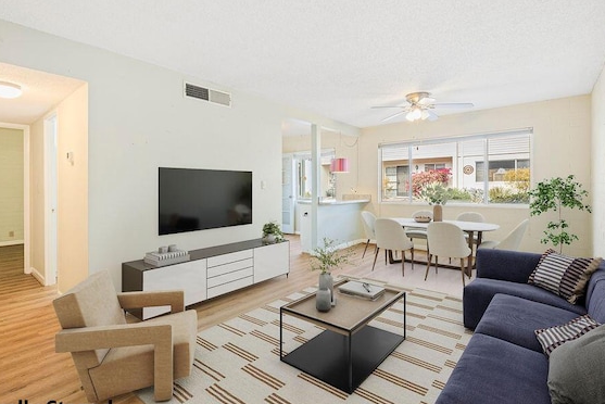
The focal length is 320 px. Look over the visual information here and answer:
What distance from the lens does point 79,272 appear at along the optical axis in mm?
3314

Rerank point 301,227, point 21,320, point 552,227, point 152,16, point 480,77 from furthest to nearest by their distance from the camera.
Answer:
1. point 301,227
2. point 552,227
3. point 480,77
4. point 21,320
5. point 152,16

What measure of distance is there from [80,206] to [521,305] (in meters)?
4.08

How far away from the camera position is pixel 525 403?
4.74ft

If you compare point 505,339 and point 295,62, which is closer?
point 505,339

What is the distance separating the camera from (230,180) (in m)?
4.45

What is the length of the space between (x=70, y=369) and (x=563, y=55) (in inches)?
215

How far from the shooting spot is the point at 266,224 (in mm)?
4775

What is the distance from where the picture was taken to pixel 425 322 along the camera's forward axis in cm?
323

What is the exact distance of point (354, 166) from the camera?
781cm

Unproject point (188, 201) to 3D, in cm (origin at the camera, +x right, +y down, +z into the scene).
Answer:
(-143, -1, 396)

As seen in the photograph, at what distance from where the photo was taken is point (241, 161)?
184 inches

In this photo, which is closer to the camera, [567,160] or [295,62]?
[295,62]

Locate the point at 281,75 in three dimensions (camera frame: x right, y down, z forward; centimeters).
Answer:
(-27, -159, 404)

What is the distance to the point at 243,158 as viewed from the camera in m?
4.69

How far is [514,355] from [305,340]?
5.06ft

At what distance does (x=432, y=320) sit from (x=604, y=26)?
3.05 meters

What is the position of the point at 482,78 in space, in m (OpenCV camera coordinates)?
(2.30, -1.58, 4.23)

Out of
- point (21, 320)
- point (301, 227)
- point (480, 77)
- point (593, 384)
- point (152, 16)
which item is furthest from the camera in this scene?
point (301, 227)

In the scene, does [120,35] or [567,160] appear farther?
[567,160]

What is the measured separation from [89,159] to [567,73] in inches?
221

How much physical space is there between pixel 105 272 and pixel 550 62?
497cm

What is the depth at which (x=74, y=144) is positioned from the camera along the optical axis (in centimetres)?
340
